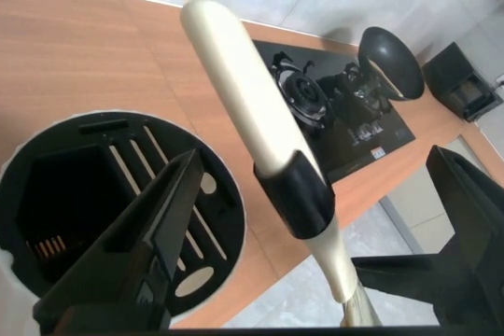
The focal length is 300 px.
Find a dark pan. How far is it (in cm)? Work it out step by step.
Position in the image: (393, 61)
Edges: (363, 34), (419, 96)
Apparent size = √((419 − 363)² + (96 − 34)²) = 84 px
True size ≈ 31.3 cm
Depth = focal length × true size ÷ apparent size = 300 × 31.3 ÷ 84 = 111.8 cm
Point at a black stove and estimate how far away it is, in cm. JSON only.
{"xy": [314, 93], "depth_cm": 74.9}
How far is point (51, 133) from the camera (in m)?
0.169
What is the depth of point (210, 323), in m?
0.375
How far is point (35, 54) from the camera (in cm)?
39.0
